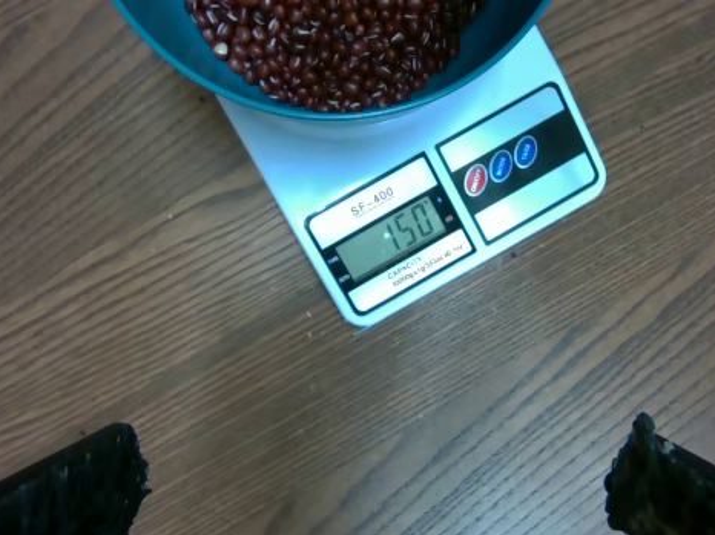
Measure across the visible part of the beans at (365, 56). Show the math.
Physical size ≈ 10.2 cm
Endpoints: (215, 56), (457, 56)
Apparent size = 457 − 215 = 242 px
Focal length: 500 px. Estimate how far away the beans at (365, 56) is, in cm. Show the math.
Distance from the camera = focal length × physical size / apparent size = 500 × 10.2 / 242 = 21.1 cm
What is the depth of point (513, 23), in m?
0.18
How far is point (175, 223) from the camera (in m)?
0.26
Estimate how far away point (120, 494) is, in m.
0.09
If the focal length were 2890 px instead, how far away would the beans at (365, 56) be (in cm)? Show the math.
Distance from the camera = focal length × physical size / apparent size = 2890 × 10.2 / 242 = 121.8 cm
